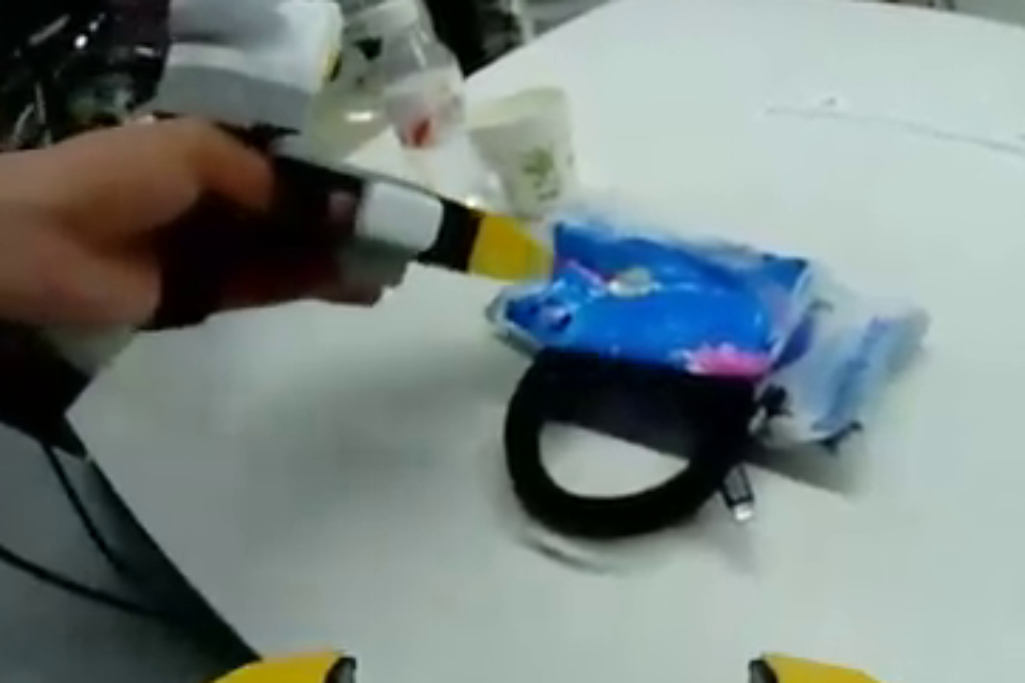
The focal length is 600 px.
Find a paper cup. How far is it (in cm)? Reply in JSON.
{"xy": [518, 134], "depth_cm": 37.7}
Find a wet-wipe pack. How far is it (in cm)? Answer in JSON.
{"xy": [636, 294], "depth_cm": 27.8}
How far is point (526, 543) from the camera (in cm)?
24.7
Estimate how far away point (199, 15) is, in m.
0.168
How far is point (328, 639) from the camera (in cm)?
23.5
